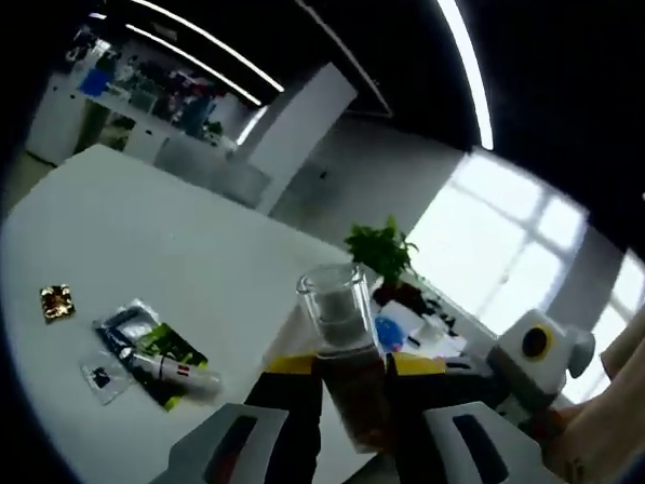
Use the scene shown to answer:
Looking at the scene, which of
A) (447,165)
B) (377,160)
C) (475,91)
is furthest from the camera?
(377,160)

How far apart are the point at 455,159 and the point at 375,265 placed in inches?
83.33

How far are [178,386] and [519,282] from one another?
2.451 meters

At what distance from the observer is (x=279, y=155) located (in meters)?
2.647

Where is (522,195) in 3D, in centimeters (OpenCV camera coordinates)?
(207.0, -54.3, 168.9)

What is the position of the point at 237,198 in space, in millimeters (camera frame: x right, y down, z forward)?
(-738, -379, 1855)

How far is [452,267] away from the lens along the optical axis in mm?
2017

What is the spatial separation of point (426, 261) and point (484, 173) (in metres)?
1.239

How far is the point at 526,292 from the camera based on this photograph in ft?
4.850

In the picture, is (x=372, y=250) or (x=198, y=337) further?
(x=372, y=250)

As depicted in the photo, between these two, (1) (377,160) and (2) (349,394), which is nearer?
(2) (349,394)

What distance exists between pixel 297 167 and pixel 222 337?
2.802 meters

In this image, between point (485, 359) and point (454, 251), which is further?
point (454, 251)

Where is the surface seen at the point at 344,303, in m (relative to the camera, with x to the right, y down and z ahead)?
(0.008, 0.023, 0.083)

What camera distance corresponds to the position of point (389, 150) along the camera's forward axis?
9.109 feet

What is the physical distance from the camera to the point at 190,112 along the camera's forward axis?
284.7 cm

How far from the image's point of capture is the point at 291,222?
3.423m

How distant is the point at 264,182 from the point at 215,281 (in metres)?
1.631

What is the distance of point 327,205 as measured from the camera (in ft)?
10.109

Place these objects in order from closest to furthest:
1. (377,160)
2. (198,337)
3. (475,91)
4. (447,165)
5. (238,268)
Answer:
(198,337) → (238,268) → (475,91) → (447,165) → (377,160)

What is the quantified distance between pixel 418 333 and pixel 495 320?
4.563 ft

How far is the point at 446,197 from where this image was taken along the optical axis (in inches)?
87.36

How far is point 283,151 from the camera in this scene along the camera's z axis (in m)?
2.649
